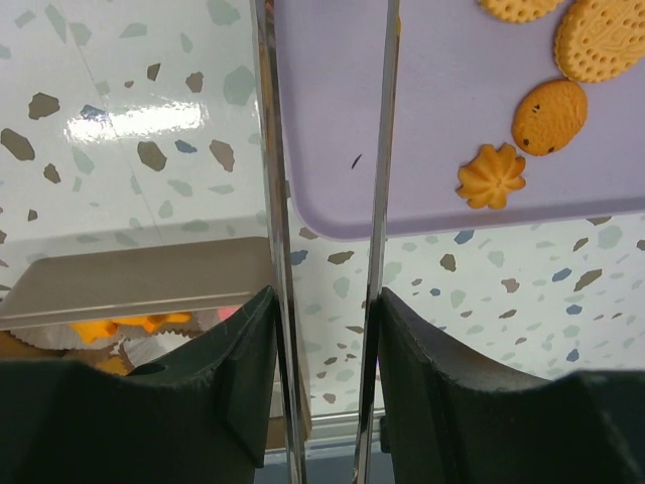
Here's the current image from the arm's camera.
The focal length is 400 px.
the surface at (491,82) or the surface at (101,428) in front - The surface at (101,428)
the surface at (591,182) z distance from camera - 258 millimetres
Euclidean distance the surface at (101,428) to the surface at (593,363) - 475 millimetres
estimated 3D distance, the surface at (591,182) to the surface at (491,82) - 107 millimetres
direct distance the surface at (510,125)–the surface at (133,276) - 244 millimetres
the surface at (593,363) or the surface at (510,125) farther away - The surface at (593,363)
